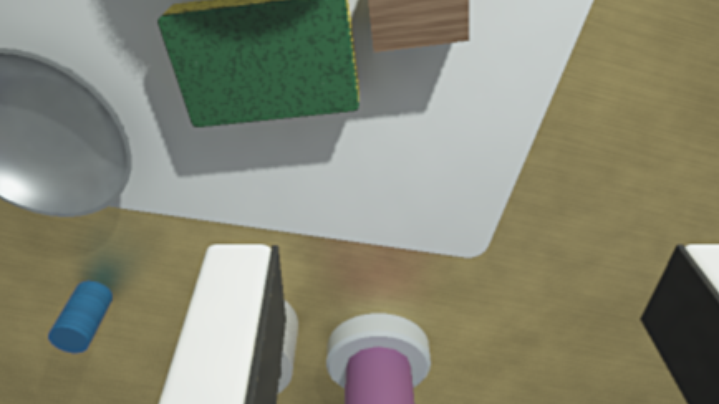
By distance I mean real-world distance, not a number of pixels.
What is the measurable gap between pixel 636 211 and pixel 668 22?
0.440 ft

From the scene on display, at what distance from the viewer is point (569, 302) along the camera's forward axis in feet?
1.442

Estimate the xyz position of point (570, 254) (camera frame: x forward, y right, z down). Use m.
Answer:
(0.409, 0.160, 0.040)

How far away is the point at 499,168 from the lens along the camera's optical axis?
36.4 cm

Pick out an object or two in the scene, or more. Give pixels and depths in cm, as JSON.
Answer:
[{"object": "sponge", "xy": [264, 55], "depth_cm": 29.2}, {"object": "cylinder", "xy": [80, 317], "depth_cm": 40.1}, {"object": "bowl", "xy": [32, 131], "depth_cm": 34.5}, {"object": "block", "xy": [419, 7], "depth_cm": 27.3}]

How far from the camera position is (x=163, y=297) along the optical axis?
440mm

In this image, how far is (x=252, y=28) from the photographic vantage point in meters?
0.283

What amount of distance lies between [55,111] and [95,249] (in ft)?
0.392

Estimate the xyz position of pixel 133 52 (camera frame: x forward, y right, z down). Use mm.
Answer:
(318, -134, -88)

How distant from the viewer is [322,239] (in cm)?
40.3

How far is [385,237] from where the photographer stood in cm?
39.9

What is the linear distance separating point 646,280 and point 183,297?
37.3 cm

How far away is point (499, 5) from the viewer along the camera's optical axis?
30.2cm

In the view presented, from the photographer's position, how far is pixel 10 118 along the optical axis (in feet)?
1.113
